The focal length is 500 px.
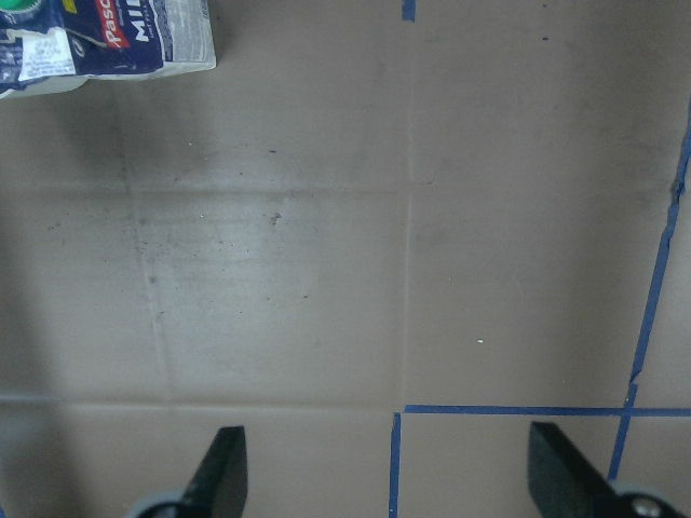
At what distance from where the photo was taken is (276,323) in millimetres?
498

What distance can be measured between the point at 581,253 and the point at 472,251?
3.91 inches

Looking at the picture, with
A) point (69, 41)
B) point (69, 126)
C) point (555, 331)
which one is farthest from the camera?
point (555, 331)

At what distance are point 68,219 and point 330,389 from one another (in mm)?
305

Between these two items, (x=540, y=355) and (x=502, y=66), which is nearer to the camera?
(x=502, y=66)

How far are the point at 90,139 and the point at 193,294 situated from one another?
16.7 centimetres

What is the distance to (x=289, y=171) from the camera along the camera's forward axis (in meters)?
0.443

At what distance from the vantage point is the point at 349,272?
0.475m

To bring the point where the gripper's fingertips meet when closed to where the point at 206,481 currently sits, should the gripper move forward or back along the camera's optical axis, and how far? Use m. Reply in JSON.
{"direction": "back", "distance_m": 0.044}

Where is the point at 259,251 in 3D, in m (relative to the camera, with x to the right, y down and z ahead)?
(-0.087, -0.004, 0.472)

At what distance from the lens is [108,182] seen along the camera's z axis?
45.4 centimetres

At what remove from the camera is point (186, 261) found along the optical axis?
478 millimetres

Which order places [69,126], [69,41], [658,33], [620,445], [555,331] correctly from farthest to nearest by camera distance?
[620,445], [555,331], [69,126], [658,33], [69,41]

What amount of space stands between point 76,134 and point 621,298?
52.1 cm

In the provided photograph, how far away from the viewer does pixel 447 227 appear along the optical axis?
456 millimetres

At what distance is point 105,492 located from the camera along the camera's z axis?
0.588 metres

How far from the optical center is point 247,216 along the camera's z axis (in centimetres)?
45.9

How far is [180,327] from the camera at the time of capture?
0.503 m

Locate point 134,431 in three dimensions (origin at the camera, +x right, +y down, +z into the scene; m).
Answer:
(-0.242, 0.195, 0.553)

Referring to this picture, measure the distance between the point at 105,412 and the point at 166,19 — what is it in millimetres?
423

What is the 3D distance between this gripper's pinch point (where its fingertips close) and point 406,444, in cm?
41.3

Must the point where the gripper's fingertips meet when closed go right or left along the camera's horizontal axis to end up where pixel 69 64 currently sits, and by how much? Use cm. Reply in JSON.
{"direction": "left", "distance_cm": 14.4}

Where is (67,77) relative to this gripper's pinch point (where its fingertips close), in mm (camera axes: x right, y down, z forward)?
(-148, -146, 81)

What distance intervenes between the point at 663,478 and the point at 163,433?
1.823ft

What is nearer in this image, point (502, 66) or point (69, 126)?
point (502, 66)

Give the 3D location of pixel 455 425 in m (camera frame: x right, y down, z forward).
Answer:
(0.110, 0.182, 0.532)

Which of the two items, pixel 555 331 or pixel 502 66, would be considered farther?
pixel 555 331
